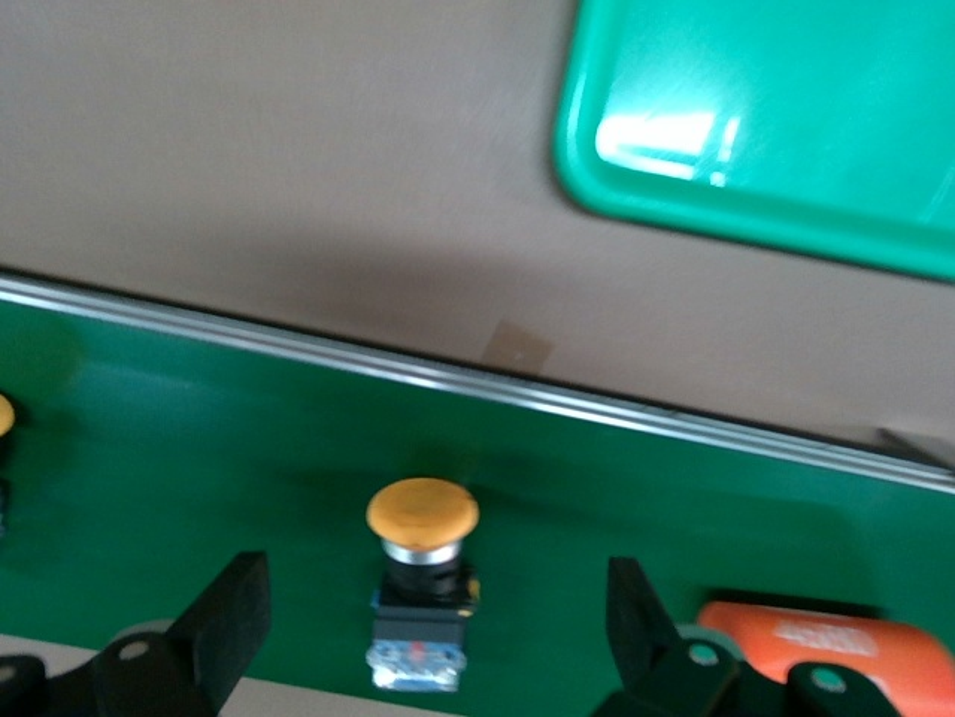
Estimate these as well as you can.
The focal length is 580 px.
Question: Self-check: in my camera frame, up or down to aim at the green tray located at x=791, y=127?
Answer: Nudge it up.

Question: In the left-right direction, how far is the green tray located at x=791, y=127 from the fingers?
Answer: About 14.9 cm right, I think.

